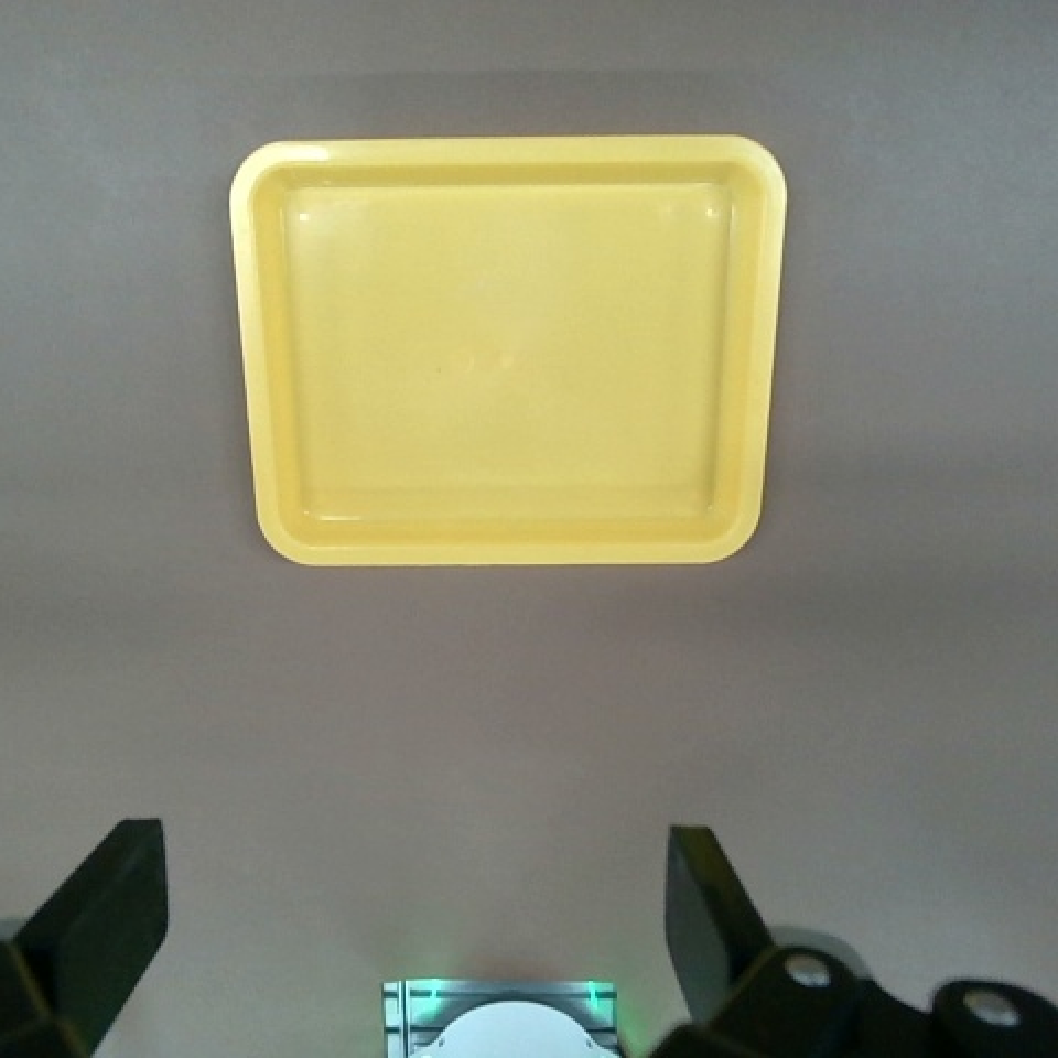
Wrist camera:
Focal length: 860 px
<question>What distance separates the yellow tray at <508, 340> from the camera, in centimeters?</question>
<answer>Roughly 55.7cm.</answer>
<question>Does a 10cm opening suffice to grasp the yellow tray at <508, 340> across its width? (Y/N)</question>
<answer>N.</answer>
